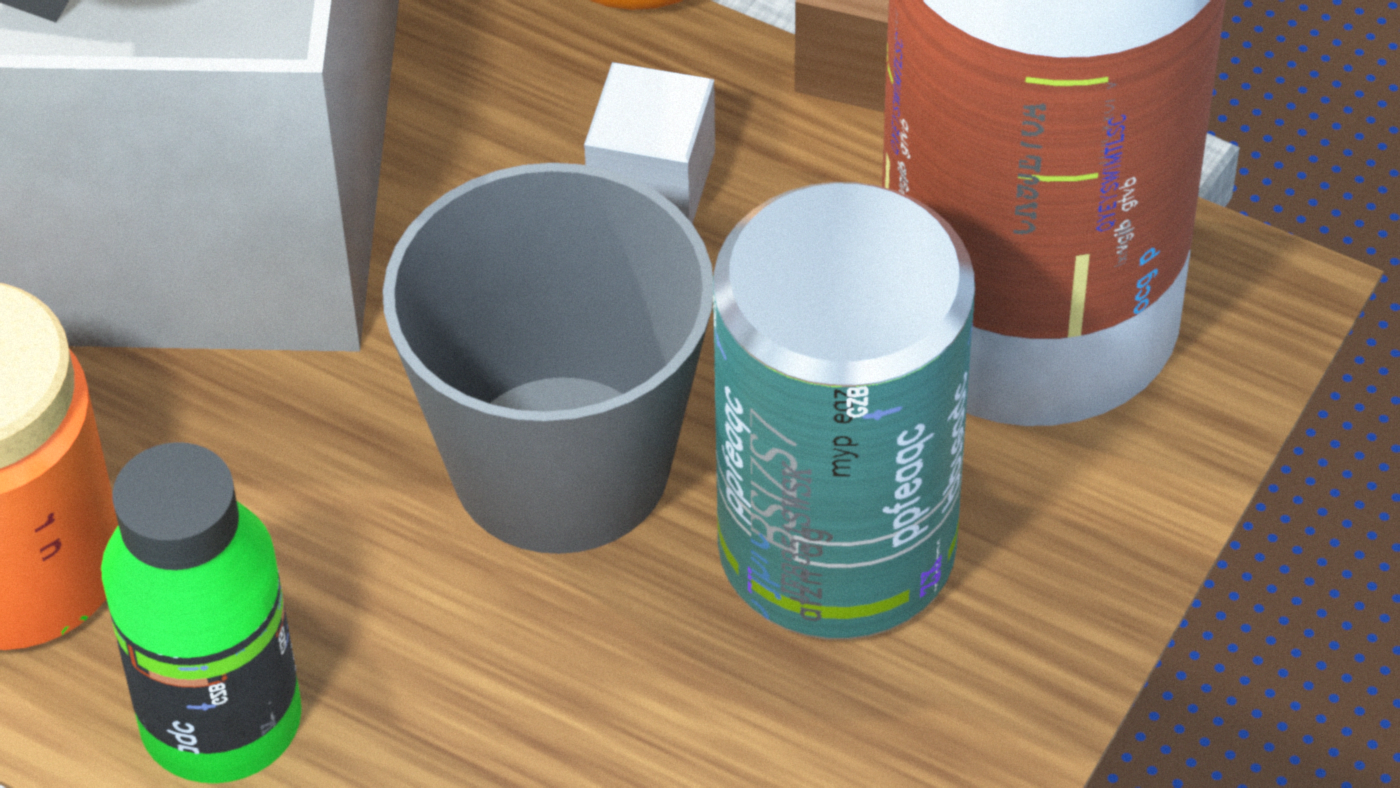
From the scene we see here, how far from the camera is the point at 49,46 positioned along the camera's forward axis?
1175mm

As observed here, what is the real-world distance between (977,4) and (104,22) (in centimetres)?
33.8

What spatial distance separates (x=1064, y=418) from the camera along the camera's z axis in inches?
42.66

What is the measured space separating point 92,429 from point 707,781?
187mm

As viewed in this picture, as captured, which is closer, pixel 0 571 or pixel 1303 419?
pixel 0 571

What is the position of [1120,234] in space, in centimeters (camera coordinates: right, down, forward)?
(11.3, -4.3, 102.3)

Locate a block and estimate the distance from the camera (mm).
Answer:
(656, 132), 1109 mm

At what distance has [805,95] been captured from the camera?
3.813 ft

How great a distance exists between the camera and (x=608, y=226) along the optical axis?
1050 mm

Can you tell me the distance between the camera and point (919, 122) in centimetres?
101.0

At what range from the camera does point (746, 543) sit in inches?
40.20

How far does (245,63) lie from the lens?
1011mm

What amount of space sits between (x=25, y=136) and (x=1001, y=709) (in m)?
0.31

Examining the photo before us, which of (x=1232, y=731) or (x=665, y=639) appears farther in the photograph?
(x=1232, y=731)

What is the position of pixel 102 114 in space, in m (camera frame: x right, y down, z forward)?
(-0.160, -0.075, 1.026)

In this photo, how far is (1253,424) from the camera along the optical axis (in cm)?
108.4

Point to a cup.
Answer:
[552, 335]

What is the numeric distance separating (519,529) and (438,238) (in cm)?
8.3

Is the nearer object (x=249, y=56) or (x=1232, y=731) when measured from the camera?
(x=249, y=56)
